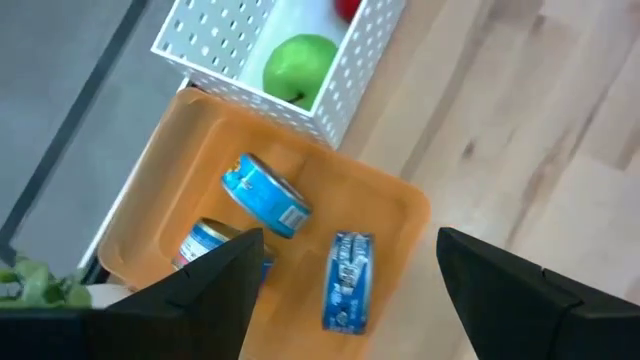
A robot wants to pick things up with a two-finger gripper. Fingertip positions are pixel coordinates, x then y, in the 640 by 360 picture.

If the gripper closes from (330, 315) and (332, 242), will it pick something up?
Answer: No

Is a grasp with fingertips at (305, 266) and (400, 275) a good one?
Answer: Yes

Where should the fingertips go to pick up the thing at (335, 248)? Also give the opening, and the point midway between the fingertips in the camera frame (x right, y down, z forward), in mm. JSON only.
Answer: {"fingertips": [[317, 274], [385, 285]], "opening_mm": 56, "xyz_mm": [23, 79, 265]}

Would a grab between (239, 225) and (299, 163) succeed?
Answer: Yes

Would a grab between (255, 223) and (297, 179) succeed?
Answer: Yes

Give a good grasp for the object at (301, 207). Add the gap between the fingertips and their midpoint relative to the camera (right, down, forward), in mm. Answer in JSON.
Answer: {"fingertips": [[248, 219], [292, 170]], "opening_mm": 58, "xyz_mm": [-46, 11, 285]}

